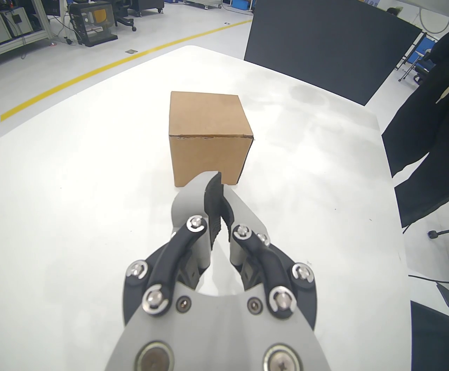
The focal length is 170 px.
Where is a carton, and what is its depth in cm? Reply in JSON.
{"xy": [206, 141], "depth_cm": 16.1}
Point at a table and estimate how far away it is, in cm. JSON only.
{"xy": [87, 175], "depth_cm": 20.9}
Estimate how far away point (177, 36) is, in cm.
250.4
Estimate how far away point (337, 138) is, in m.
0.330
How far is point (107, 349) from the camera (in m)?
0.121
